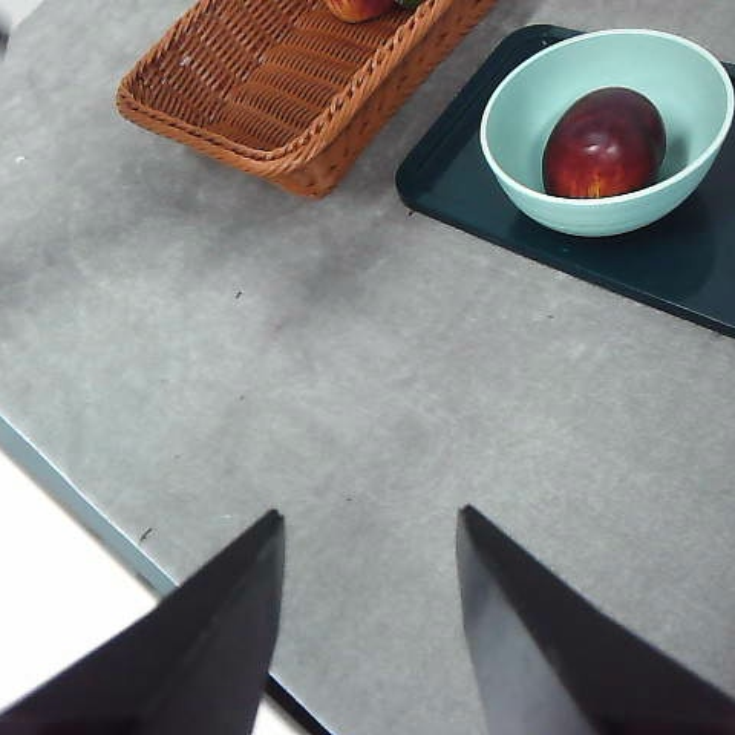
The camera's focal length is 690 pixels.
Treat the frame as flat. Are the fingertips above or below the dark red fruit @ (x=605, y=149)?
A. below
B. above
A. below
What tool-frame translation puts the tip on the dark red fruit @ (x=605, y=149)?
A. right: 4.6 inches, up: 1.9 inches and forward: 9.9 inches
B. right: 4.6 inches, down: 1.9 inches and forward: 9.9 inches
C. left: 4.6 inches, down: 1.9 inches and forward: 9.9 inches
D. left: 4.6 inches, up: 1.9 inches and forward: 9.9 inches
A. right: 4.6 inches, up: 1.9 inches and forward: 9.9 inches
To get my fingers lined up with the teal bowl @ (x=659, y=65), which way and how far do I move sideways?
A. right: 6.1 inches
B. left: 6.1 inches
A. right: 6.1 inches
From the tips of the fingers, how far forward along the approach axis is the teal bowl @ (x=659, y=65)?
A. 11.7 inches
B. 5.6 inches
A. 11.7 inches
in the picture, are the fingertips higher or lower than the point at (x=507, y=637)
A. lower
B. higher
B. higher
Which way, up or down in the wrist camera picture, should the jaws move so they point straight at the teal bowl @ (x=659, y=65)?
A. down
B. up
B. up
